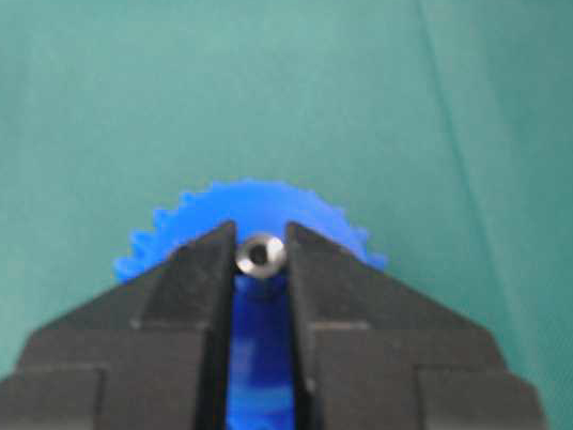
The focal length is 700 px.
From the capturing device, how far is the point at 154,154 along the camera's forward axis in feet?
0.80

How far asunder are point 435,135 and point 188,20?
0.11 m

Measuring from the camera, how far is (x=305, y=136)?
25.5cm

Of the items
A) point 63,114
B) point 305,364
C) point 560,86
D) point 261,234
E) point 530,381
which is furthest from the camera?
point 560,86

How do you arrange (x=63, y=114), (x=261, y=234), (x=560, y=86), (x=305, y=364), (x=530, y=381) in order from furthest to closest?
(x=560, y=86) → (x=63, y=114) → (x=530, y=381) → (x=261, y=234) → (x=305, y=364)

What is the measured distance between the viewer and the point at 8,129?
0.794 feet

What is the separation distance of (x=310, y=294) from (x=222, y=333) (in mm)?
25

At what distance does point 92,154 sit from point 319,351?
0.567ft

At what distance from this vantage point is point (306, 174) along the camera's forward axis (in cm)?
24.6

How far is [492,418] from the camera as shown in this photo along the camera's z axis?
7.8 centimetres

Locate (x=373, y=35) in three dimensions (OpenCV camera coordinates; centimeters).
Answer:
(3.6, -7.3, 28.6)

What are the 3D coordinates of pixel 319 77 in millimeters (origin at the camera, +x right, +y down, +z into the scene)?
(13, -53, 271)

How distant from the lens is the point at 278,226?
0.598ft

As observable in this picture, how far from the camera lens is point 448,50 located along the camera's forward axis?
28.6 cm

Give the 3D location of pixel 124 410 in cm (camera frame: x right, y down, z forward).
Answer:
(-1.8, 2.2, 7.8)

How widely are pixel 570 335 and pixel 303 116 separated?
4.65 inches

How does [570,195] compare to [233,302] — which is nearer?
[233,302]

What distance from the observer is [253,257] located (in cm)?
14.6

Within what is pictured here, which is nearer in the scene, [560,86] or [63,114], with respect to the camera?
[63,114]

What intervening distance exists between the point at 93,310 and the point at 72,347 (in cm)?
1.4

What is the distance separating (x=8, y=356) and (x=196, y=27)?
148 mm

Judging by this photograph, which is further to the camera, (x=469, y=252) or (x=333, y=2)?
(x=333, y=2)

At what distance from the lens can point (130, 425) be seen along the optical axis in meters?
0.08
